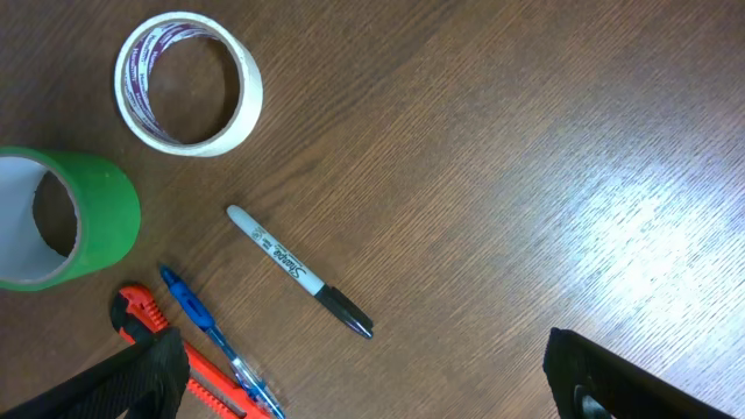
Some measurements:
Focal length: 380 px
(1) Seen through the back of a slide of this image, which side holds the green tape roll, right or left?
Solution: right
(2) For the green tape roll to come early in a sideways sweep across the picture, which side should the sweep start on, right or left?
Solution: left
